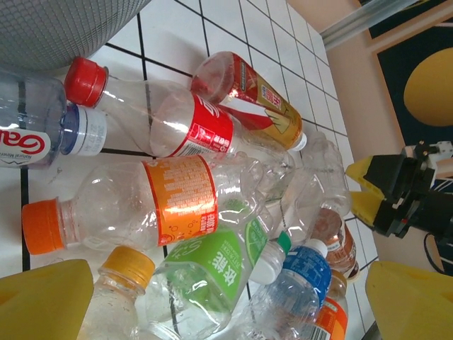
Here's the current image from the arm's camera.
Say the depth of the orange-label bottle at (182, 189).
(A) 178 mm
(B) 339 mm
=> A
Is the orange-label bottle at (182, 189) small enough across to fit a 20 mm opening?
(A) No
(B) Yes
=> A
